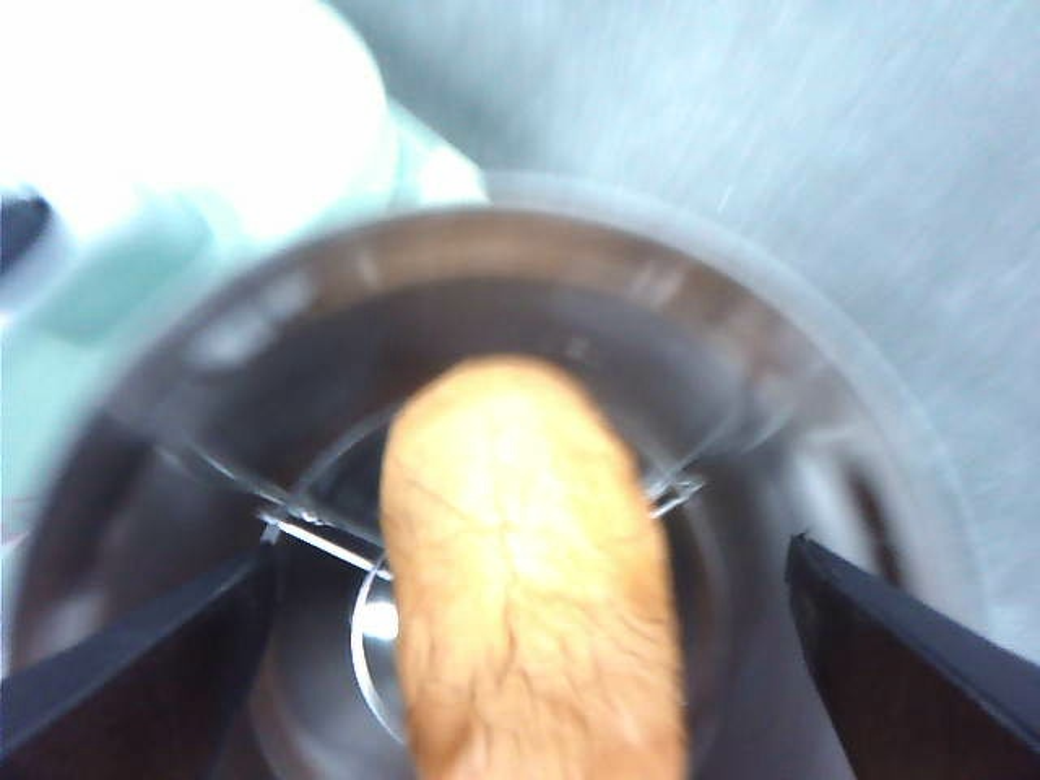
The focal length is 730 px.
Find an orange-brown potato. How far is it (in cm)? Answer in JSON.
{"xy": [530, 569], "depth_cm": 12.2}
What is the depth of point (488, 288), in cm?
12.9
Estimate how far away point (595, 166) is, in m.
0.28
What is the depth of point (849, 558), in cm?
12.4
